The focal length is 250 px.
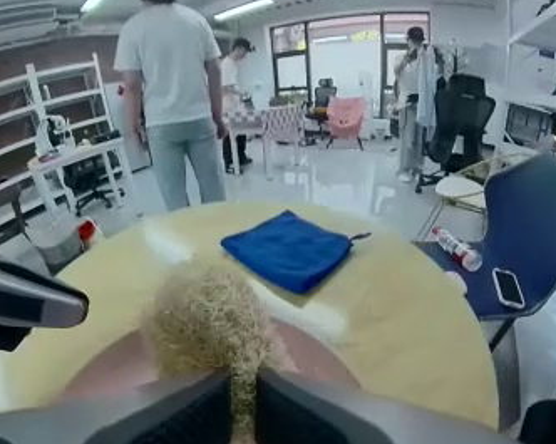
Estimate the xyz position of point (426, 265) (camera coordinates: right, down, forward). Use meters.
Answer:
(0.201, 0.055, 0.320)

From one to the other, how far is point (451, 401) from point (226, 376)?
20.5 centimetres

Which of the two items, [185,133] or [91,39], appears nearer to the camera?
[185,133]

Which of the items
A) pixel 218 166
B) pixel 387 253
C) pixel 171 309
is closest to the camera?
pixel 171 309

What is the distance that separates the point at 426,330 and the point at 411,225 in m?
2.13

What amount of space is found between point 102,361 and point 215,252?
0.21 meters

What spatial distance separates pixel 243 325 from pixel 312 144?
5.12 metres

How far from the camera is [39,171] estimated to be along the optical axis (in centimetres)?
145.1

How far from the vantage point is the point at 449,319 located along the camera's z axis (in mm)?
242

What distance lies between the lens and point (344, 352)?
0.22m

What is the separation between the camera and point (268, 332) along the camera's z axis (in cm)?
10.8

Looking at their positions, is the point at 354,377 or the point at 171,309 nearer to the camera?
the point at 171,309

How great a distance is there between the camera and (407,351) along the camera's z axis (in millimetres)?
214

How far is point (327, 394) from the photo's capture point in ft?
0.24

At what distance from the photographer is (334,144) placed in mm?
4912

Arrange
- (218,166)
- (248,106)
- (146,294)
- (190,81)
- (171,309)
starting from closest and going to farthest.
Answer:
(171,309), (146,294), (190,81), (218,166), (248,106)

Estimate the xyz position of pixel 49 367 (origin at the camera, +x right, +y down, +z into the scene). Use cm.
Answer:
(-25.3, 16.1, 18.6)

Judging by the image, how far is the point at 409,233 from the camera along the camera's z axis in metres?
1.99

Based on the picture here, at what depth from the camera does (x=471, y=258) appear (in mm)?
749

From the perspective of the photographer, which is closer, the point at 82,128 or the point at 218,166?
the point at 218,166

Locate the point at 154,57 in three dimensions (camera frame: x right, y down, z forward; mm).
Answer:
(-580, -831, 1055)

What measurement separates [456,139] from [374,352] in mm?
2603

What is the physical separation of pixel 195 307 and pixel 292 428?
6.3cm
